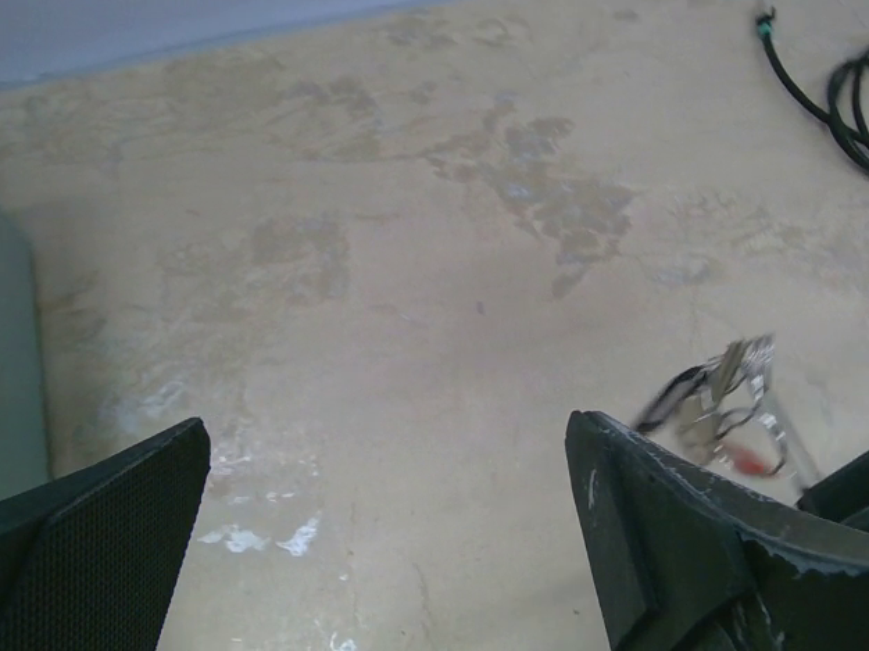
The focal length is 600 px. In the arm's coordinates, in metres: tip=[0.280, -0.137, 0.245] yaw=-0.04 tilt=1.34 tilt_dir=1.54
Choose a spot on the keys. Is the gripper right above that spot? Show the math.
Keys: at (728, 371)
Spot straight below the gripper: (426, 552)
Error right in the image ~ 0.202 m
Error up in the image ~ 0.112 m
Image right, in the arm's axes = (cos(yaw), sin(yaw)) = (cos(-0.04), sin(-0.04)) = (0.999, -0.040)
Image up, in the arm's axes = (-sin(yaw), cos(yaw)) = (0.040, 0.999)
Move = error right * image right + error up * image up = 0.202 * (0.999, -0.040) + 0.112 * (0.040, 0.999) = (0.206, 0.104) m
Target = tip + move = (0.280, -0.137) + (0.206, 0.104) = (0.486, -0.033) m
Distance to move = sqrt(0.206**2 + 0.104**2) = 0.231 m
Lined up (within 0.02 m)? 0.231 >= 0.02, so no
